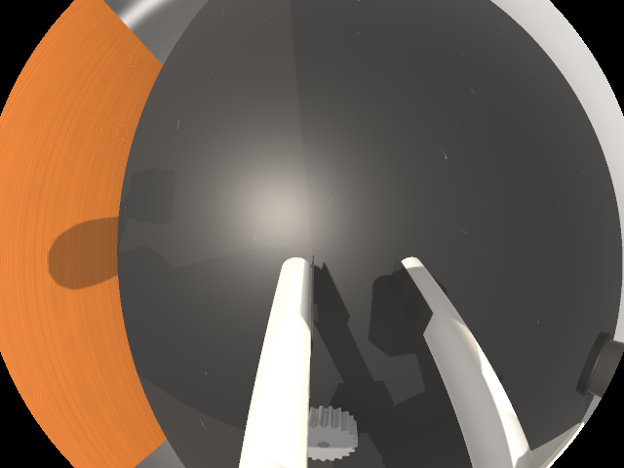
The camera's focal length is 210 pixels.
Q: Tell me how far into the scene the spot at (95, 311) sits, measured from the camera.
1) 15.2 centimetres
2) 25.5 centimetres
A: 2
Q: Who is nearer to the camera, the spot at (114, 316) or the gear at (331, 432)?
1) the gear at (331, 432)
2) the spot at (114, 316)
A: 1
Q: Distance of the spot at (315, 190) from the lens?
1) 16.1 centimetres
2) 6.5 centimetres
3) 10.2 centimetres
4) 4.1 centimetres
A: 3
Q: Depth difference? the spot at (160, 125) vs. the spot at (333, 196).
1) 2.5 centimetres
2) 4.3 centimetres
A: 1
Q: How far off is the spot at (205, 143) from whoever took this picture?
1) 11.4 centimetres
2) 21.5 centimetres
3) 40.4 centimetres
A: 1
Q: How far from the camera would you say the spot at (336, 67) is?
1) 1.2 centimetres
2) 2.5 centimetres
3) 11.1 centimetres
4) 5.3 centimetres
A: 3
